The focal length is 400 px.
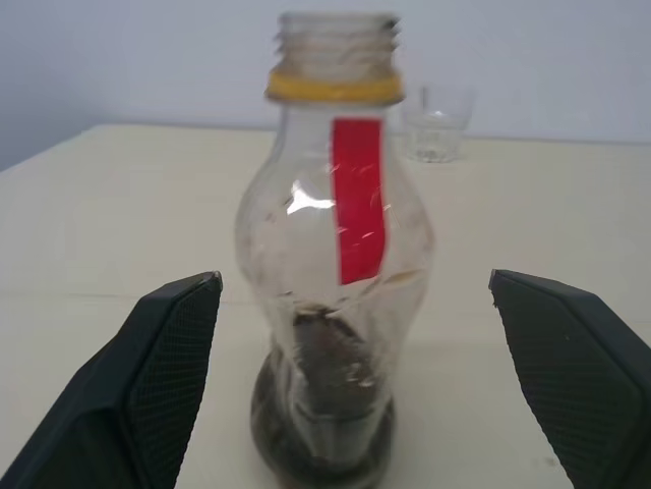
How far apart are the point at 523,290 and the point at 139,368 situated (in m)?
0.08

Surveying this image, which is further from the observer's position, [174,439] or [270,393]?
[270,393]

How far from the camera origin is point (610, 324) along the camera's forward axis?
0.226 feet

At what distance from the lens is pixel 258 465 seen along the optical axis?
159mm

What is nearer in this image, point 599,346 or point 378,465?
point 599,346

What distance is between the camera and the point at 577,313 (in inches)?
2.79

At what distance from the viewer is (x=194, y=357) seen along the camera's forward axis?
8.2cm

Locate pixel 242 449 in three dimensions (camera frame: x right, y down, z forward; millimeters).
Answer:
(-34, 83, 163)

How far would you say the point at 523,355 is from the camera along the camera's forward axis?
8.6cm

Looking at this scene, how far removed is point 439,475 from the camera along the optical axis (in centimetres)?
15.2

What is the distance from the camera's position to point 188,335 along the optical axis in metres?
0.08

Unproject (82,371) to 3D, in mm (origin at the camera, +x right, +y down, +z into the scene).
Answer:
(-37, 19, 61)

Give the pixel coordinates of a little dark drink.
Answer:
(322,409)

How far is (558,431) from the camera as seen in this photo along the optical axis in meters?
0.07

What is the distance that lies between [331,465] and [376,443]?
22 millimetres

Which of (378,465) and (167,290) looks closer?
(167,290)

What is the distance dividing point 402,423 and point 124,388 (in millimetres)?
141

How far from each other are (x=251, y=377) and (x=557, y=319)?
144 millimetres
